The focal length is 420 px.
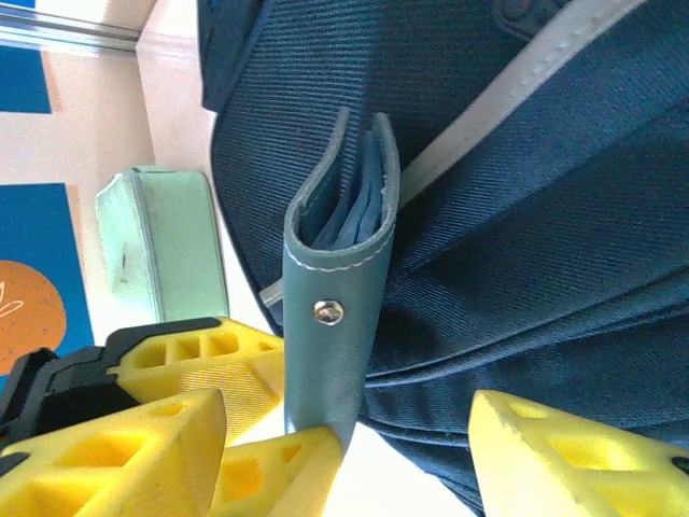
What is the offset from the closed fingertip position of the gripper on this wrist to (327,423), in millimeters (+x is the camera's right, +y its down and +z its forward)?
(-6, 14, 27)

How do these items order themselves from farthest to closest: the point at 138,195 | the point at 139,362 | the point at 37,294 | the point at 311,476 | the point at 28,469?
1. the point at 37,294
2. the point at 138,195
3. the point at 139,362
4. the point at 311,476
5. the point at 28,469

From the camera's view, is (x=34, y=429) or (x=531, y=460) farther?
(x=34, y=429)

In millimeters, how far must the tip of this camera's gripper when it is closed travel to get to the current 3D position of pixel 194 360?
73

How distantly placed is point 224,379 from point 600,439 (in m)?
0.112

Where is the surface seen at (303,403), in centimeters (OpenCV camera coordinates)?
(-1.1, 4.0, 11.7)

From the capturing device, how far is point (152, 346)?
0.487 ft

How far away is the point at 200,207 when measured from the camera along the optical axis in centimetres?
52.0

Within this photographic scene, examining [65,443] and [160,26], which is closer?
[65,443]

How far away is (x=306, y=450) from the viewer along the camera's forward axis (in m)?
0.115

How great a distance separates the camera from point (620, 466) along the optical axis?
66 millimetres

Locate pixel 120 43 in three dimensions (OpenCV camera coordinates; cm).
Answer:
(-37.2, -36.0, 70.1)

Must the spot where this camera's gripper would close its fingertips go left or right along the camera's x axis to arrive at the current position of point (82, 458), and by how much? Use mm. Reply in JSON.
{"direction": "left", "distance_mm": 44}

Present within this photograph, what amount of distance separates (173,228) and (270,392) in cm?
39.4

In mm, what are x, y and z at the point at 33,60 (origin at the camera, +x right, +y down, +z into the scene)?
(-470, -301, 638)

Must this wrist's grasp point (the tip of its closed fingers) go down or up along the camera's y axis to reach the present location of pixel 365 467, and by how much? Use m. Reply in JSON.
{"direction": "down", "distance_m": 0.147}

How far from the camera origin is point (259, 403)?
6.09 inches

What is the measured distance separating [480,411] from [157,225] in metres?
0.473

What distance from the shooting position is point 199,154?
54.5 cm

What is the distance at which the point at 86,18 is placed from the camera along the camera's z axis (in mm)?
658

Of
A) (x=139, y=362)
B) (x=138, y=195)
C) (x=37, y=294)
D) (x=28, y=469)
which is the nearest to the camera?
(x=28, y=469)

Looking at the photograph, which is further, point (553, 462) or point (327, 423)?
point (327, 423)

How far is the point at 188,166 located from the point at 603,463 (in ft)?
1.949

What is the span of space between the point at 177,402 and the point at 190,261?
0.451 m

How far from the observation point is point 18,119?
62.1 centimetres

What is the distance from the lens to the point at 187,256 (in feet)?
1.660

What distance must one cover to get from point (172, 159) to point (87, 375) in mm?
555
